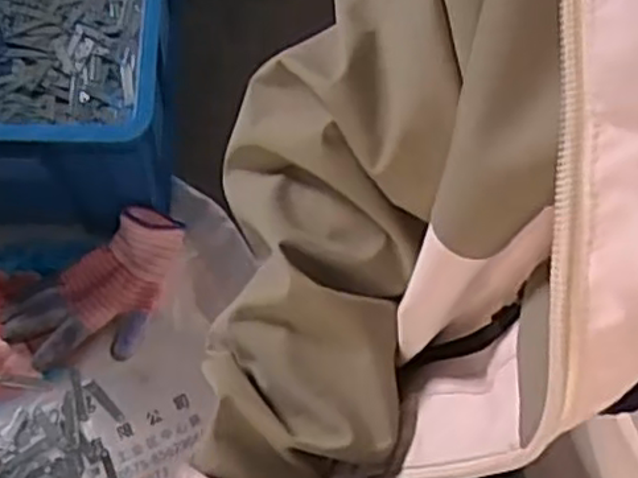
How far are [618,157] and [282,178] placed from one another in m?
0.212

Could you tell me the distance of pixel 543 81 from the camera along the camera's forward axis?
21.5 cm

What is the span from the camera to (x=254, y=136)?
0.366 m

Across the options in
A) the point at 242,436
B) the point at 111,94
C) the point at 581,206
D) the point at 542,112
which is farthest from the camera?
the point at 111,94

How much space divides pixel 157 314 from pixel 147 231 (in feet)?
0.267

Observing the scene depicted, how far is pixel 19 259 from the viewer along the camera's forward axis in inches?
31.83

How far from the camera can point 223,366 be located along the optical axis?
13.63 inches

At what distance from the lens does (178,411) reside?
0.759 metres

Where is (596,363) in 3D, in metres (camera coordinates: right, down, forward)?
(0.063, 0.028, 0.197)

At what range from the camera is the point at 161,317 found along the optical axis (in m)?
0.779

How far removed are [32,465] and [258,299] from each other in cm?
47.9

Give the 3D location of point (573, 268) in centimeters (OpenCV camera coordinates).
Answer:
(5.7, 0.6, 19.2)

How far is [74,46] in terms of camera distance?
33.97 inches

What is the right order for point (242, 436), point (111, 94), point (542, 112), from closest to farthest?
1. point (542, 112)
2. point (242, 436)
3. point (111, 94)

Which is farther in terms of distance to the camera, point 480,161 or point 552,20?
point 480,161

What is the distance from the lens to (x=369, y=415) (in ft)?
1.137

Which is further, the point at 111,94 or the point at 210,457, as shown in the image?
the point at 111,94

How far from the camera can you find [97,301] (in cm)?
77.3

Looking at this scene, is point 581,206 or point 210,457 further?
point 210,457

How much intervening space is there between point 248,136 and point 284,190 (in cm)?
3.0

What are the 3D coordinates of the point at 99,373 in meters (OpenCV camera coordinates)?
(-0.210, 0.127, 0.759)

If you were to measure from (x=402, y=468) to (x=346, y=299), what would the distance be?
2.86 inches

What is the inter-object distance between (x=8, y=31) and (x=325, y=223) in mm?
651
